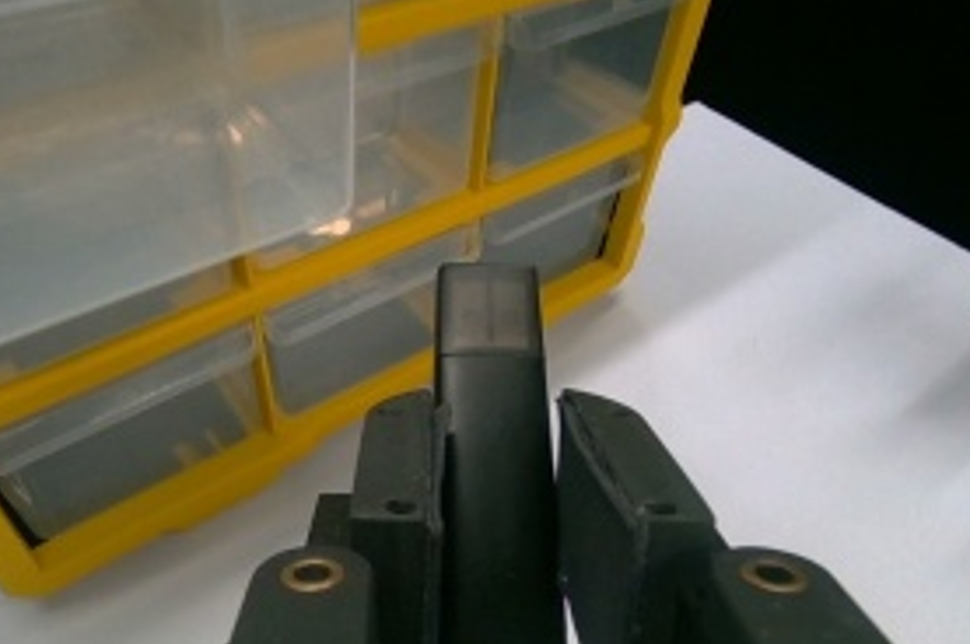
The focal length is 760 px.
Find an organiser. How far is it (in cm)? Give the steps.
Pixel: (89, 453)
Edges: (6, 492), (253, 385)
Size in pixels = sqrt((253 - 6)**2 + (492 - 385)**2) = 269 px
Actual size ~ 11.0 cm
Distance from the camera = focal length * actual size / size in pixels = 760 * 11.0 / 269 = 31.1 cm
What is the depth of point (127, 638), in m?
0.333
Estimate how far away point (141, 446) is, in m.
0.333
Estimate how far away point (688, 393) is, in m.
0.444
